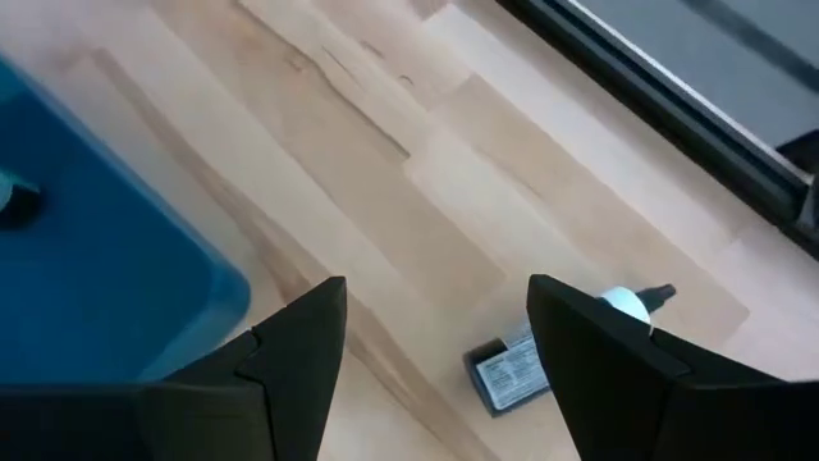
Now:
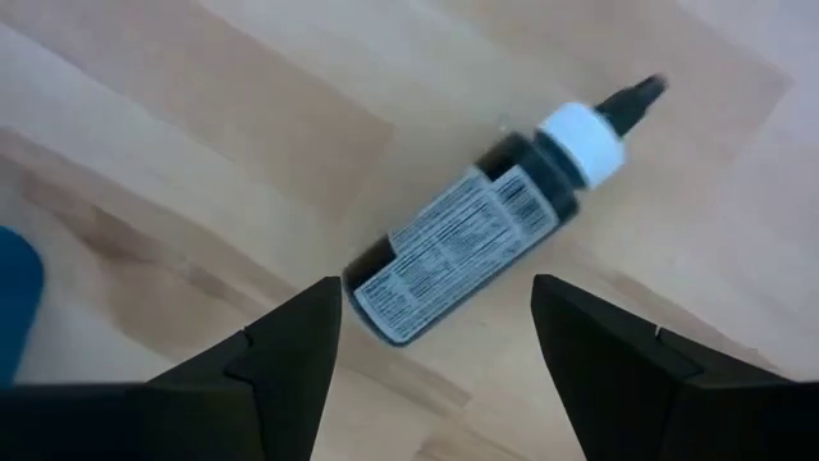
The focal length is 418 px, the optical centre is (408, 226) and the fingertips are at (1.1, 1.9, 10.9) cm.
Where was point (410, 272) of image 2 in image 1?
[516, 360]
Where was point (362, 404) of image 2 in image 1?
out of view
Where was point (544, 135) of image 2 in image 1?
[605, 300]
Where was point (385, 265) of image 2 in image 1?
[500, 353]
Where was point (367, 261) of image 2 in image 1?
[487, 349]
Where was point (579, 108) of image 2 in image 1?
[626, 290]
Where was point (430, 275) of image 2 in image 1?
[528, 366]
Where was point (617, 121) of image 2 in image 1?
[647, 304]
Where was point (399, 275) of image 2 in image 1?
[509, 361]
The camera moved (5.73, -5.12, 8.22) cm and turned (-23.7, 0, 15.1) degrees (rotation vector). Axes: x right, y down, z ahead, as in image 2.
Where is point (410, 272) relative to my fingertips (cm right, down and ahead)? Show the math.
Match in image 1: (516, 360)
Lens distortion: small
Corrected for the turn = (516, 360) rotated by (23.7, 0, -15.1) degrees = (521, 153)
Parallax in y = 153 - 272 = -119 px
Pixels from centre = 153 - 226 = -73 px
Depth = (focal length * move down - pixels from centre * move ahead) / parallax = (418 * (-5.12) - (-73) * 8.22) / (-119) = (-2140.16 - (-600.06)) / (-119) = -1540.1 / (-119) = 12.9 cm
Right of the camera = (x - centre x) * depth / focal length = (410 - 408) * 12.9 / 418 = 0.1 cm
Down from the camera = (y - centre y) * depth / focal length = (272 - 226) * 12.9 / 418 = 1.4 cm
From the fingertips = (right, down, depth) - fingertips = (0.1, 1.4, 12.9) - (1.1, 1.9, 10.9) = (-1.0, -0.5, 2.0) cm
Would closing now pinch that exact spot? no
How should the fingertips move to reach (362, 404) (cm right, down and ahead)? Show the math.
Match in image 1: out of view, so can't triangulate
Depth by eye ~ 17.5 cm
Right of the camera = (x - centre x) * depth / focal length = (362 - 408) * 17.5 / 418 = -1.9 cm
Down from the camera = (y - centre y) * depth / focal length = (404 - 226) * 17.5 / 418 = 7.5 cm
From the fingertips = (right, down, depth) - fingertips = (-1.9, 7.5, 17.5) - (1.1, 1.9, 10.9) = (-3.0, 5.6, 6.6) cm
Would closing now pinch that exact spot? no
